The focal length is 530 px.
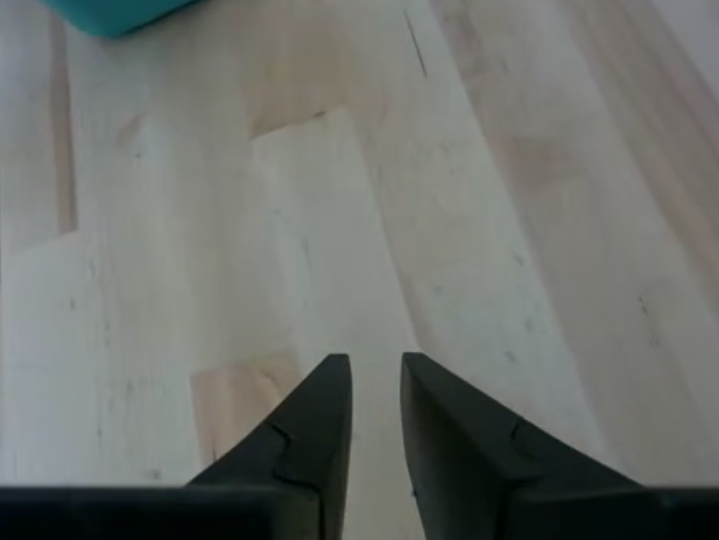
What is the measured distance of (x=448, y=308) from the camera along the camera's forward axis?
7.39 inches

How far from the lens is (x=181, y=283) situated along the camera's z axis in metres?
0.21

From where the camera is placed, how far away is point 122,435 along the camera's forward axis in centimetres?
19.8

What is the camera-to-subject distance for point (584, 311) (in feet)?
0.58

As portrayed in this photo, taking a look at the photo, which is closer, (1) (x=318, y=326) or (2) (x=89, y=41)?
(1) (x=318, y=326)

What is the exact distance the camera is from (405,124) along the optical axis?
0.702ft

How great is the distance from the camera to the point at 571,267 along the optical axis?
0.18 m

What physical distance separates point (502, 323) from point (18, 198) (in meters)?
0.23

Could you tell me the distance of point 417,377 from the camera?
0.303 ft

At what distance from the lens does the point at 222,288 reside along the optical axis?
8.22 inches

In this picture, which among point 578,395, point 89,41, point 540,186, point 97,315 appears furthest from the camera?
point 89,41

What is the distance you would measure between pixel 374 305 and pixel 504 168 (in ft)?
0.23

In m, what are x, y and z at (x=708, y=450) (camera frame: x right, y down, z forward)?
(0.102, 0.053, 0.159)

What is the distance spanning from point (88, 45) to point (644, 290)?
27.8cm

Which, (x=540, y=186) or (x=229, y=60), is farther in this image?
(x=229, y=60)

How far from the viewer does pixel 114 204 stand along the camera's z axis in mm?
233

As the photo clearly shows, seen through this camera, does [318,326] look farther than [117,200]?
No

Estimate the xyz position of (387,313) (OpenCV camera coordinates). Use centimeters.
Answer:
(1.0, 1.6, 19.2)

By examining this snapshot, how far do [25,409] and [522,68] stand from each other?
24.3cm

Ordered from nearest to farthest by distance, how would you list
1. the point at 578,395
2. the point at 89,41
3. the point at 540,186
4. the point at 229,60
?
the point at 578,395 < the point at 540,186 < the point at 229,60 < the point at 89,41

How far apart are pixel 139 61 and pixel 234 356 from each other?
159mm

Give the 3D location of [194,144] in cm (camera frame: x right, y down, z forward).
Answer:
(-7.3, -5.6, 23.4)

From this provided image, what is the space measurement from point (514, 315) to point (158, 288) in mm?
139
